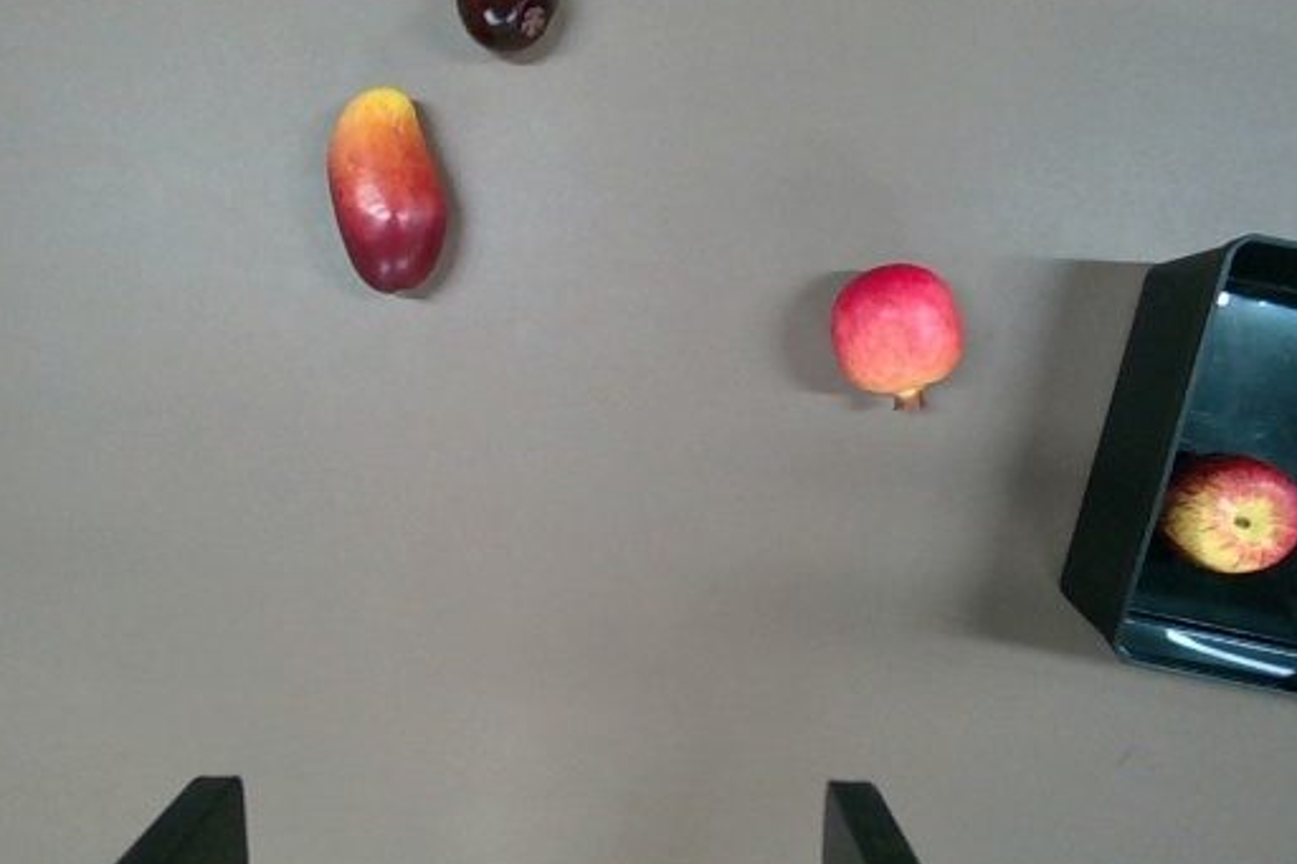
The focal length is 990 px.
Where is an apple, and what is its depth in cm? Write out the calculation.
Pixel: (1234, 515)
Edge pixels: (1208, 569), (1260, 465)
Size in the image = √((1260 − 1208)² + (569 − 465)²) = 116 px
Actual size ≈ 6.7 cm
Distance = focal length × actual size / size in the image = 990 × 6.7 / 116 = 57.2 cm
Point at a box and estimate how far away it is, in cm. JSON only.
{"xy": [1123, 477], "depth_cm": 58.3}
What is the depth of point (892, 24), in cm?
59.8
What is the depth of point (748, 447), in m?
0.645
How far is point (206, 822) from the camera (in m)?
0.135
